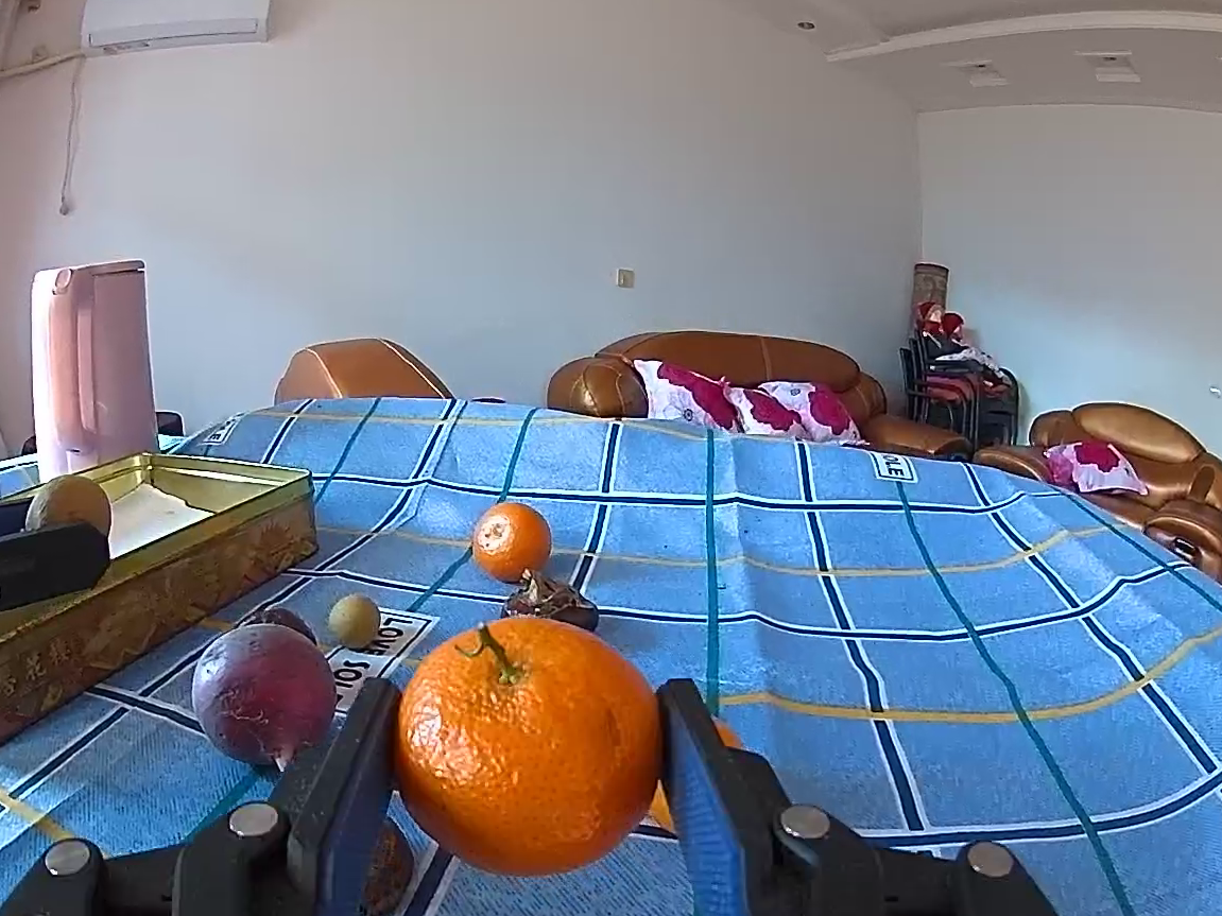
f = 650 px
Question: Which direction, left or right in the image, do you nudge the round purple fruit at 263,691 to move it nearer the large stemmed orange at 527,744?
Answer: right

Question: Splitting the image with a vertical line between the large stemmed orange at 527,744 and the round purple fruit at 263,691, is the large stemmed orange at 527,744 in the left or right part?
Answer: right

